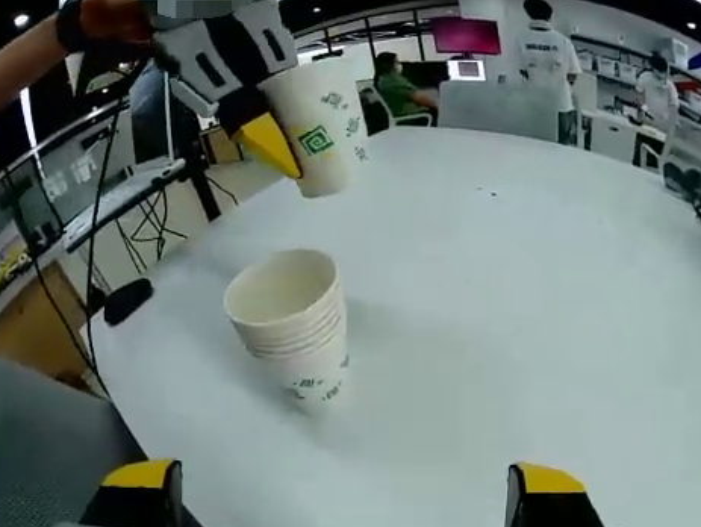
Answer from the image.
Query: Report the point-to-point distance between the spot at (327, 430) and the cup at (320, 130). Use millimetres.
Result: around 211 millimetres
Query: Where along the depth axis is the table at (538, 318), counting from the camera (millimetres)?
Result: around 275 millimetres
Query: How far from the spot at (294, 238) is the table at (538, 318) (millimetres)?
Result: around 361 millimetres
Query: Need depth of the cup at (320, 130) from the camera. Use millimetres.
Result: around 177 millimetres
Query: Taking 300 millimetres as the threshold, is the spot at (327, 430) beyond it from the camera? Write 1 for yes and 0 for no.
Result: 0
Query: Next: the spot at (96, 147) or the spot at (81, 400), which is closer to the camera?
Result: the spot at (81, 400)
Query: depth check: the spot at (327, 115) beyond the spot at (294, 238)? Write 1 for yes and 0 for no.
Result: 0
